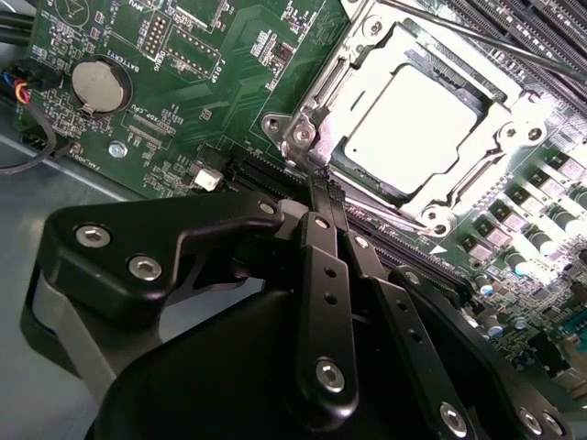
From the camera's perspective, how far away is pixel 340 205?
0.467ft

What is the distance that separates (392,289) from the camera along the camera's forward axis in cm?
9.9

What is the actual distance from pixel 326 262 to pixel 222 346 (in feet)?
0.124

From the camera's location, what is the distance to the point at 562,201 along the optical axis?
0.165 m

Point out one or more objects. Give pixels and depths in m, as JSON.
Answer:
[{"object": "round coin battery", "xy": [97, 85], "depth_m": 0.141}, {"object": "cover", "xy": [515, 115], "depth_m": 0.144}, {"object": "cpu", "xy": [412, 127], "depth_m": 0.143}]

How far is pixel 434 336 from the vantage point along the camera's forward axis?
0.331ft

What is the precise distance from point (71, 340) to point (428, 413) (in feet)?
0.220

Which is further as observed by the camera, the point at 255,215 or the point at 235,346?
the point at 255,215

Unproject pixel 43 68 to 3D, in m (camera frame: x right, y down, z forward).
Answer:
(-0.097, -0.058, 0.140)

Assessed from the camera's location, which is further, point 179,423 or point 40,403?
point 40,403

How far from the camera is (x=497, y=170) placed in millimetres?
156

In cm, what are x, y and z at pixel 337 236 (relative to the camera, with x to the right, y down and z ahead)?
(1.5, 0.7, 12.6)

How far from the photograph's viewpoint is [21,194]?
0.143 meters

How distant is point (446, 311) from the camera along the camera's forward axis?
0.105 metres

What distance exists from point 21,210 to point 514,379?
176 mm

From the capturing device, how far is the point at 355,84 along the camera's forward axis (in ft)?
0.449

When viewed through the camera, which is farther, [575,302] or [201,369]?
[575,302]

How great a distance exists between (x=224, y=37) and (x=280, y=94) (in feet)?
0.097
